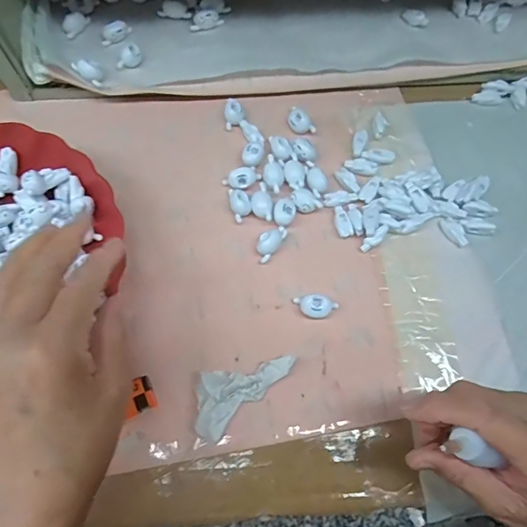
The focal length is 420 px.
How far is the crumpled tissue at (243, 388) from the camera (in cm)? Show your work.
Endpoints: (202, 438), (288, 355)
Actual size ≈ 8.6 cm
Size in pixels = √((288 - 202)² + (438 - 355)²) = 120 px
Depth = focal length × actual size / size in pixels = 420 × 8.6 / 120 = 30.1 cm
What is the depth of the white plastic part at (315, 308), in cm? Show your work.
Endpoints: (293, 303), (337, 303)
Actual size ≈ 3.4 cm
Size in pixels = 337 - 293 = 44 px
Depth = focal length × actual size / size in pixels = 420 × 3.4 / 44 = 32.5 cm
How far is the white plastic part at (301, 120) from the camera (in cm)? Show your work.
Endpoints: (292, 107), (306, 133)
Actual size ≈ 2.7 cm
Size in pixels = √((306 - 292)² + (133 - 107)²) = 30 px
Depth = focal length × actual size / size in pixels = 420 × 2.7 / 30 = 37.8 cm
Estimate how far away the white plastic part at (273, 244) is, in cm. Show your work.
Endpoints: (287, 230), (259, 262)
Actual size ≈ 3.5 cm
Size in pixels = √((287 - 259)² + (262 - 230)²) = 43 px
Depth = focal length × actual size / size in pixels = 420 × 3.5 / 43 = 34.2 cm
